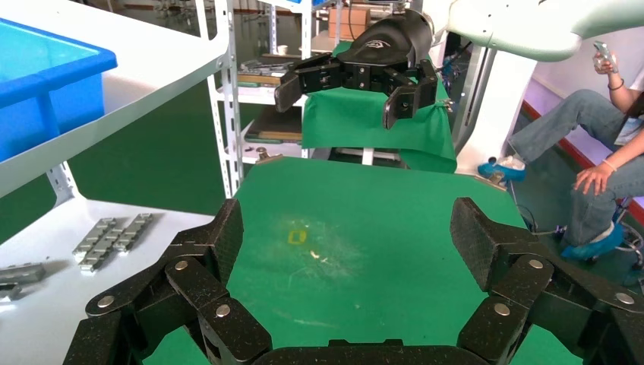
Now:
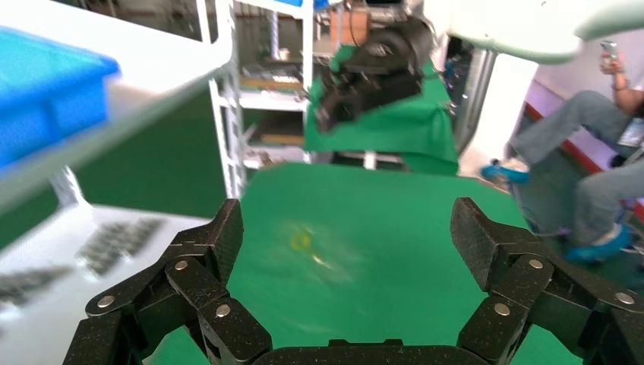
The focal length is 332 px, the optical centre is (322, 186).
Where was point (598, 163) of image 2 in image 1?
[594, 162]
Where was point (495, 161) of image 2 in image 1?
[492, 159]
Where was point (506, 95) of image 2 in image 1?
[504, 93]
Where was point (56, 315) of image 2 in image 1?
[53, 310]
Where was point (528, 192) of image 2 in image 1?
[525, 189]
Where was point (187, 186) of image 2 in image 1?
[184, 182]
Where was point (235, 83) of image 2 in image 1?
[232, 78]
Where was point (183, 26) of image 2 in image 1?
[181, 21]
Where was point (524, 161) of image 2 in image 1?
[521, 159]
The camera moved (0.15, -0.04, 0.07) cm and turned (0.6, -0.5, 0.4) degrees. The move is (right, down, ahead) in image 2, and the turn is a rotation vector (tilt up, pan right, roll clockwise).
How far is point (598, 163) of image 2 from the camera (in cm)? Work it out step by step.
Same point in image 1: (594, 162)
Lens distortion: small
Corrected for the turn = (594, 162) rotated by (-0.6, 0.5, -0.4) degrees = (599, 163)
Disparity in x = 599 - 598 = 1 px, too small to triangulate
Depth: about 212.7 cm
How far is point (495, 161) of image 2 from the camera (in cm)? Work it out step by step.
Same point in image 1: (492, 159)
Lens distortion: small
Corrected for the turn = (492, 159) rotated by (-0.6, 0.5, -0.4) degrees = (495, 161)
Disparity in x = 495 - 495 = 0 px, too small to triangulate
Depth: about 169.1 cm
